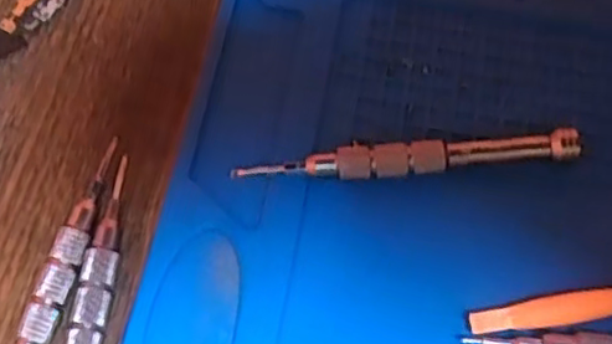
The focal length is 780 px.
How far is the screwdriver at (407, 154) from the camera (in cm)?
24.2
